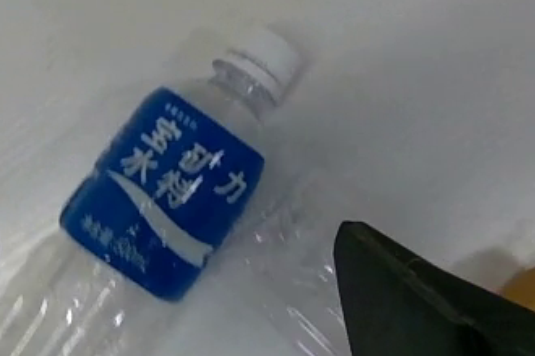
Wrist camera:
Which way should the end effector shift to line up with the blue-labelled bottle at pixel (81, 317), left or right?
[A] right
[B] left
B
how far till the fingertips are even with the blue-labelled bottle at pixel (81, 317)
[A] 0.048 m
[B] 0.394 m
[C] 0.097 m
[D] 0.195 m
A
